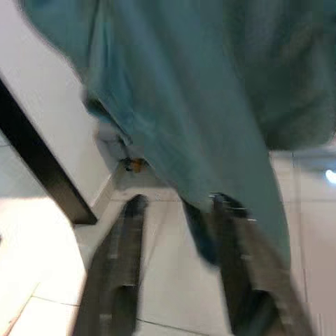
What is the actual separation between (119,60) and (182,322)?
0.880 metres

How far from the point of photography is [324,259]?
0.871 metres

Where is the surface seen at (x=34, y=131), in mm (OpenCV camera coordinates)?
(-461, -127, 959)

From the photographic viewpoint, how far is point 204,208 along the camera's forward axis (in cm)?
12.3

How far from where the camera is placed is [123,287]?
0.070 metres

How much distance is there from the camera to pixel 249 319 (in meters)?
0.070

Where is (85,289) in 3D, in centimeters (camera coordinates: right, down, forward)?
(-2.1, 3.1, 7.0)

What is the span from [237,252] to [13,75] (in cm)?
104.0

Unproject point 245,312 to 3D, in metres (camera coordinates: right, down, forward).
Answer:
(0.019, 0.035, 0.070)

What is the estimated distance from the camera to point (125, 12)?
4.29 inches

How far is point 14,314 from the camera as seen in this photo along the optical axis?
0.988 meters

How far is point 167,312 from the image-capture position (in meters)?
0.865

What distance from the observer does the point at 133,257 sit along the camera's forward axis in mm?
79

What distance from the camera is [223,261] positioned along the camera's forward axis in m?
0.084
